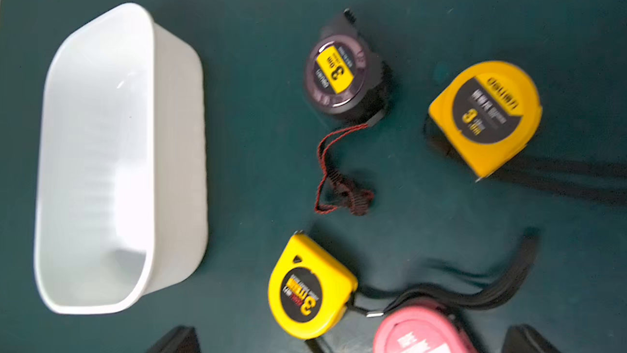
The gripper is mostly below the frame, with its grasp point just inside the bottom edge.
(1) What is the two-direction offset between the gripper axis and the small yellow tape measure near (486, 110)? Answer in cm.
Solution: To center the small yellow tape measure near (486, 110) on the tool axis, the gripper moves 8.8 centimetres to the right and 2.5 centimetres up.
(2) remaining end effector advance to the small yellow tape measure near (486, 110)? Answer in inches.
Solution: The fingertips would draw even with the small yellow tape measure near (486, 110) after a forward move of 5.2 inches.
